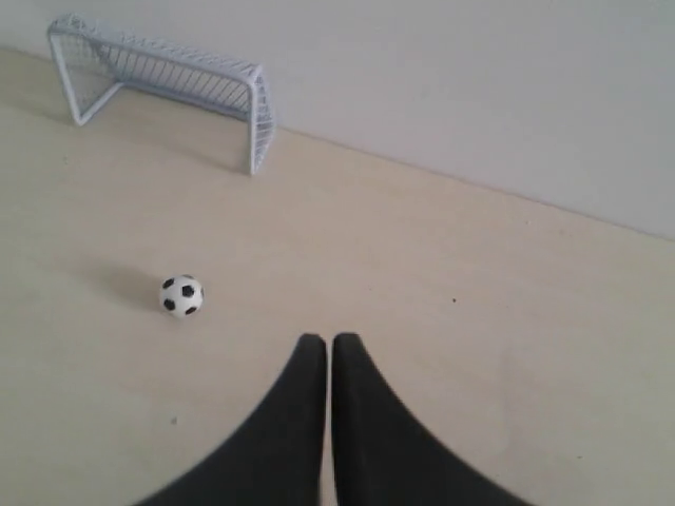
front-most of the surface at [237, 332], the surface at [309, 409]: the surface at [309, 409]
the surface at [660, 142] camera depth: 50.3 centimeters
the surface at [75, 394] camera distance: 38.9 centimeters
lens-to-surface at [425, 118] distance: 55.3 centimeters
